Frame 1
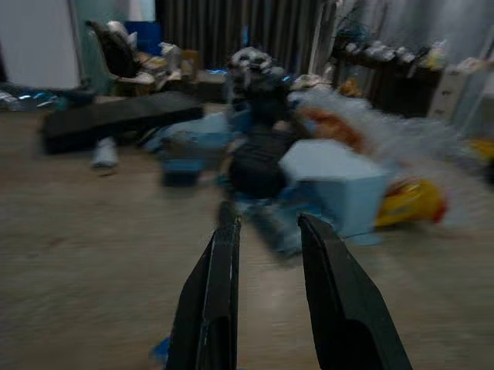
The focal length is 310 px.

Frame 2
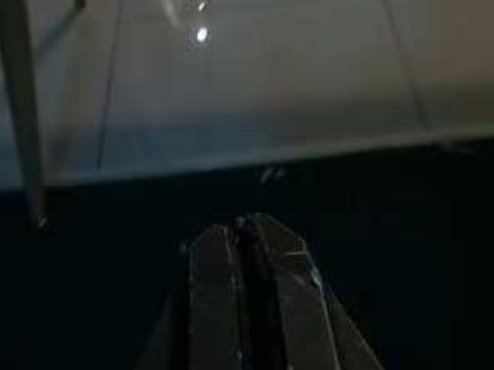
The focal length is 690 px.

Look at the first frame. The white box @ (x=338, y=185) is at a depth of 0.292 m.
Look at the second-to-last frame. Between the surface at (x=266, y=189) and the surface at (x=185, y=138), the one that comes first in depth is the surface at (x=266, y=189).
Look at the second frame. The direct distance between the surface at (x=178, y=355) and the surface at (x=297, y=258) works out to 0.021 m.
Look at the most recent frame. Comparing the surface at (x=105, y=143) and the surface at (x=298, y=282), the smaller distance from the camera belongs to the surface at (x=298, y=282).
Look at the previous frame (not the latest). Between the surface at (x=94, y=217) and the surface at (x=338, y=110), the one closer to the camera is the surface at (x=94, y=217).
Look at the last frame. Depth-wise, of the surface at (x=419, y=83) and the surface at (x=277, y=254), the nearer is the surface at (x=277, y=254).
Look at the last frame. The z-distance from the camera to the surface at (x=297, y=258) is 0.092 m.
